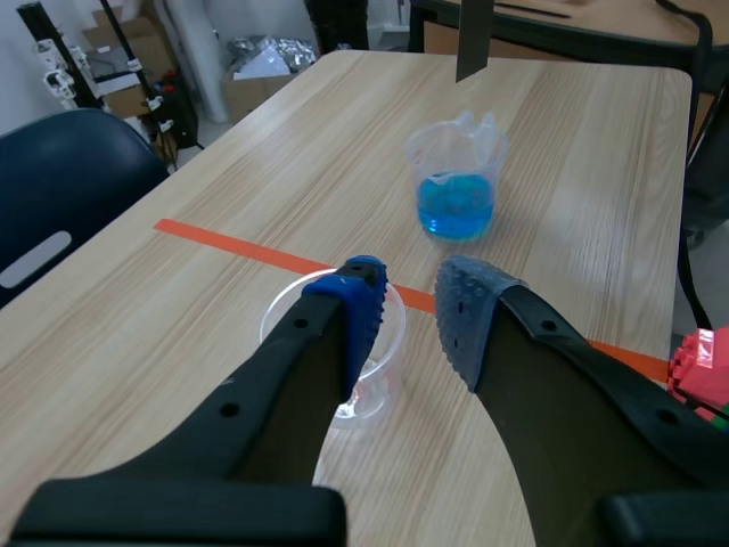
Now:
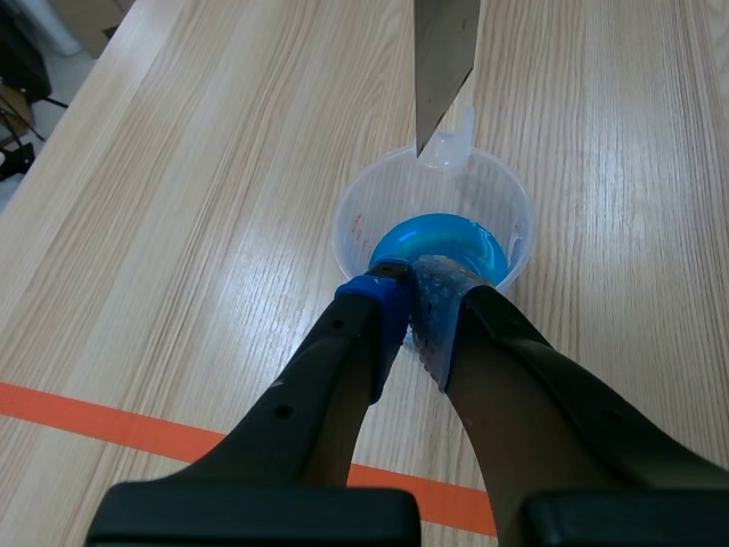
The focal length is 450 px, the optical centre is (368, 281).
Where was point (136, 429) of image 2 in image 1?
[258, 251]
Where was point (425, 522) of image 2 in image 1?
[416, 308]
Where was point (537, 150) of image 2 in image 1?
[533, 166]
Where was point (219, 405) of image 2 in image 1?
[311, 248]
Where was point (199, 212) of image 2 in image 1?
[322, 166]
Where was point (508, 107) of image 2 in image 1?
[523, 145]
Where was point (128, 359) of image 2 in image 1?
[261, 223]
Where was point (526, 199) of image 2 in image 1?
[504, 141]
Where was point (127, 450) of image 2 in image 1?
[250, 260]
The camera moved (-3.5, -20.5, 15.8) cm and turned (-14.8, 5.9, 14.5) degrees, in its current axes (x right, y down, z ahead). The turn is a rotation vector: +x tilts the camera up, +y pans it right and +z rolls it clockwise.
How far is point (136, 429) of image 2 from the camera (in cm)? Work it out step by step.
Same point in image 1: (258, 251)
Lens distortion: small
With the camera's turn undone = (258, 251) rotated by (14.8, -5.9, -14.5) degrees = (182, 165)
Parallax in y = 165 − 429 = -264 px
Pixels from centre = 165 − 281 = -116 px
Depth = (focal length × move down − pixels from centre × move ahead) ÷ parallax = (450 × (-20.5) − (-116) × 15.8) ÷ (-264) = (-9225 − (-1832.8)) ÷ (-264) = -7392.2 ÷ (-264) = 28.0 cm
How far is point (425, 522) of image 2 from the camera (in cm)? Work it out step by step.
Same point in image 1: (416, 308)
Lens distortion: small
With the camera's turn undone = (416, 308) rotated by (14.8, -5.9, -14.5) degrees = (361, 185)
Parallax in y = 185 − 522 = -337 px
Pixels from centre = 185 − 281 = -96 px
Depth = (focal length × move down − pixels from centre × move ahead) ÷ parallax = (450 × (-20.5) − (-96) × 15.8) ÷ (-337) = (-9225 − (-1516.8)) ÷ (-337) = -7708.2 ÷ (-337) = 22.9 cm
